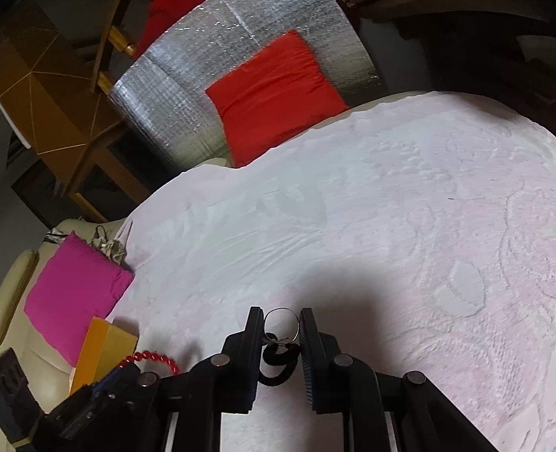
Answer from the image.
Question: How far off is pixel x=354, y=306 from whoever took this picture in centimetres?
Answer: 19.3

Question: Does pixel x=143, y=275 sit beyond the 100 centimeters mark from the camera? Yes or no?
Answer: No.

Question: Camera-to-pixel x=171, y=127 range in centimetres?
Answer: 93.9

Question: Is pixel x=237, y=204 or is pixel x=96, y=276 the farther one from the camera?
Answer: pixel x=96, y=276

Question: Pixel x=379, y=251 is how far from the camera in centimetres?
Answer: 21.8

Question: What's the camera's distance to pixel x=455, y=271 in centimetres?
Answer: 15.9

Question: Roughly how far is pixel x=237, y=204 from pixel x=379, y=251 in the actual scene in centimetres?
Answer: 31.7

